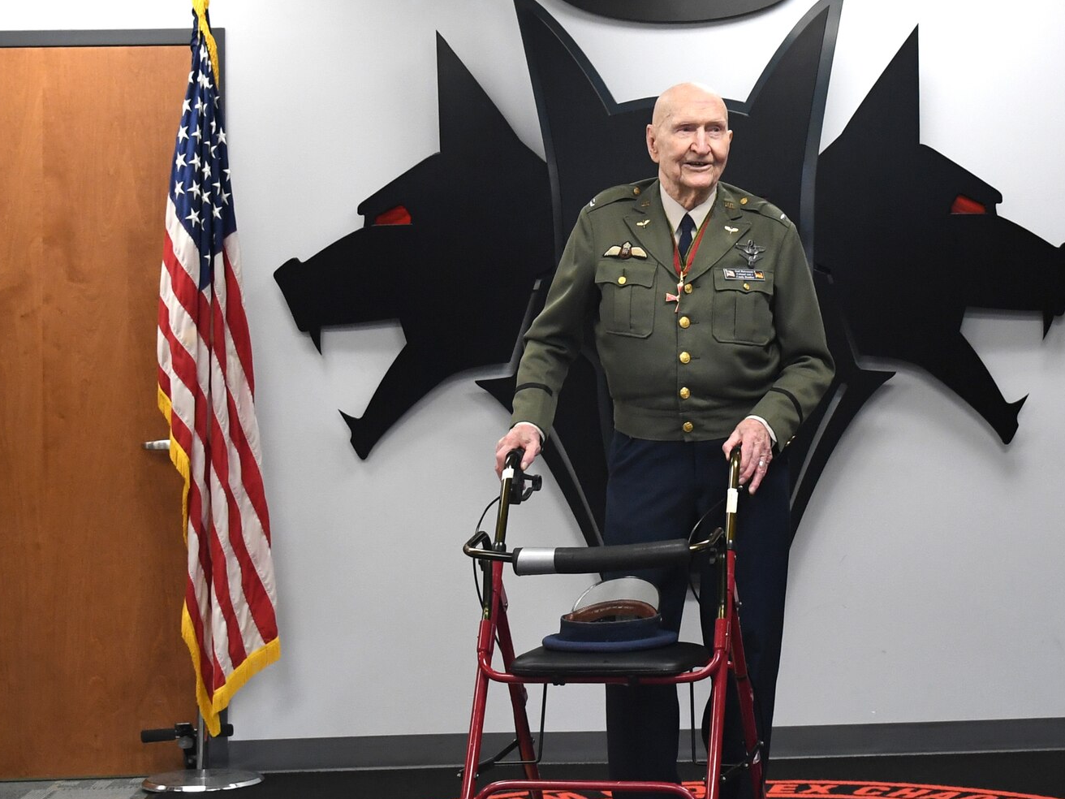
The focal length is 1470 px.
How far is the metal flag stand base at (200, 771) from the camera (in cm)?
389.1
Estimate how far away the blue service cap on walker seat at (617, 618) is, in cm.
237.7
